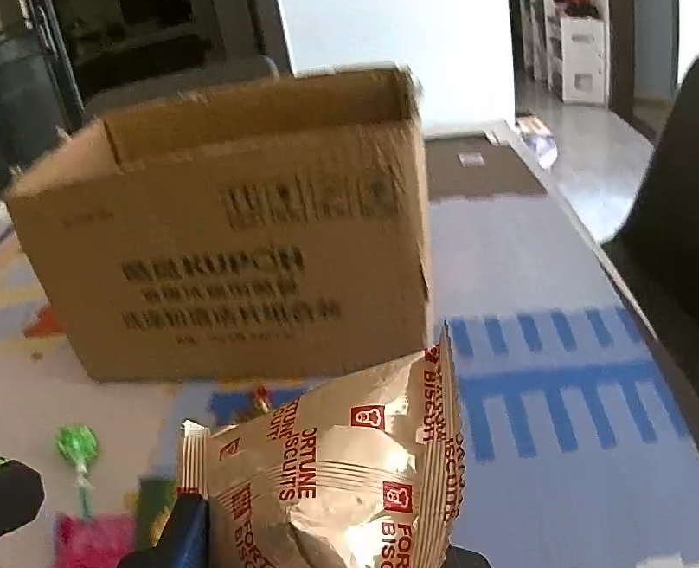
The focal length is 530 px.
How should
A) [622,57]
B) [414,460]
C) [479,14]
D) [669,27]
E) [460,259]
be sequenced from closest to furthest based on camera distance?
[414,460] → [460,259] → [479,14] → [669,27] → [622,57]

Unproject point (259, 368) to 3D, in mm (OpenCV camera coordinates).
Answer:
(-54, 51, 319)

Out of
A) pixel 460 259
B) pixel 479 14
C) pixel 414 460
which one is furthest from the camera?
pixel 479 14

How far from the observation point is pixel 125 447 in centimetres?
29.0

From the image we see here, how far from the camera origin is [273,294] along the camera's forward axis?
0.932ft

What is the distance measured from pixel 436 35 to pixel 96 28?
3044mm

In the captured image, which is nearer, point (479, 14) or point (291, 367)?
point (291, 367)

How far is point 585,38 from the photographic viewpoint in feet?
9.885

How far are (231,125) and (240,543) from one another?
33.6 centimetres

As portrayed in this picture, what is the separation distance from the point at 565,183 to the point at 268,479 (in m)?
2.460

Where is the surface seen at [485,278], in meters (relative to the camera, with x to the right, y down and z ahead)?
(0.102, -0.006, 0.390)

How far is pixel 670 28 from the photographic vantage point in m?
2.492

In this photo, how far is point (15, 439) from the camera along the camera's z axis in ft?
1.002

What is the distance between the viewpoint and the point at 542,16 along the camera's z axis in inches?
131.12

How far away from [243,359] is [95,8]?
392.8 centimetres

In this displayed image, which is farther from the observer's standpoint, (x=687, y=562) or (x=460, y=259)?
(x=460, y=259)

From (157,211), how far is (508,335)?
0.737 ft

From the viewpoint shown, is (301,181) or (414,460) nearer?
(414,460)

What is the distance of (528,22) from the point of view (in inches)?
143.15

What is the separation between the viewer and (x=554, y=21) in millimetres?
3173

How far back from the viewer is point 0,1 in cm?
133.4

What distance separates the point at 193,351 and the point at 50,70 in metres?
1.642

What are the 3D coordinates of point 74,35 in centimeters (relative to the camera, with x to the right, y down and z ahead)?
(-194.0, -191.9, 325.7)
